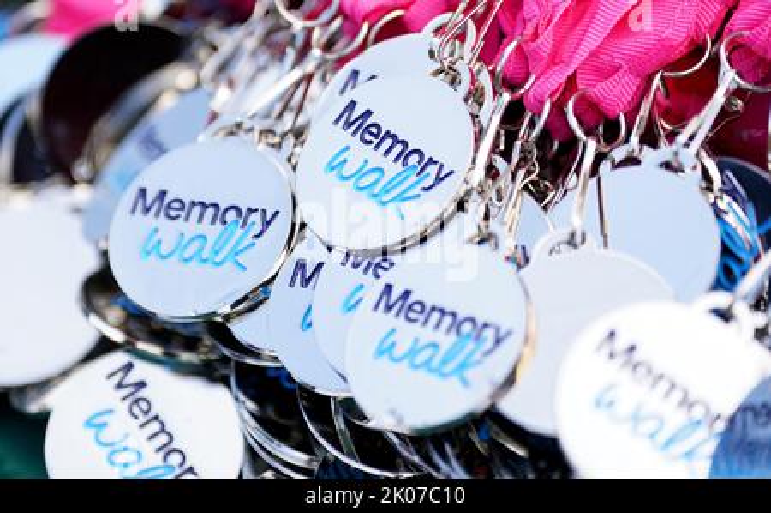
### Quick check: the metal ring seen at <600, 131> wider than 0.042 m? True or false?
false

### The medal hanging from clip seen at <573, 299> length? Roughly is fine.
about 0.07 m

